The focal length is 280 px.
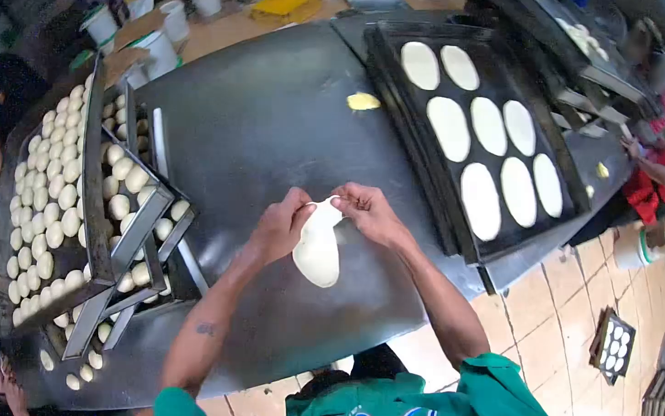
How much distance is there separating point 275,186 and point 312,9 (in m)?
2.078

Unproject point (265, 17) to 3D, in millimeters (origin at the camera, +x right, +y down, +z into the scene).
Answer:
(-529, -1589, 1898)

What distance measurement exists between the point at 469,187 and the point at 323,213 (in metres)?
0.314

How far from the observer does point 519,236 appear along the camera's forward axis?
1.711 ft

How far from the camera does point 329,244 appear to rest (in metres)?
0.564

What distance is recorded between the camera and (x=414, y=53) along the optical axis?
0.619 metres

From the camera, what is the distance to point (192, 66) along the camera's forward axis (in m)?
0.835

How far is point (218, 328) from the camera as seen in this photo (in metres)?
0.342

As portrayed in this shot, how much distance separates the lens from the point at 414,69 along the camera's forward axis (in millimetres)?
607

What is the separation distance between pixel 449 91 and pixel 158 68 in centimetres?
142.3

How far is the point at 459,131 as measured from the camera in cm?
56.2

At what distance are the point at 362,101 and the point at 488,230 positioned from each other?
44.2 centimetres

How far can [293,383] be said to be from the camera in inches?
46.25

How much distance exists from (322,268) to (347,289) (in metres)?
0.065

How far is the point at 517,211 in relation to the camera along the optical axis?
524mm

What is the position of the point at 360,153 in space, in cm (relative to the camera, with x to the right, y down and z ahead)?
(6.6, -12.9, 65.5)

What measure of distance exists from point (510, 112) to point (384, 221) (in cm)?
50.7

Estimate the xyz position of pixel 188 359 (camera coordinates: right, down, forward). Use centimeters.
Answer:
(-20.0, 21.0, 31.3)
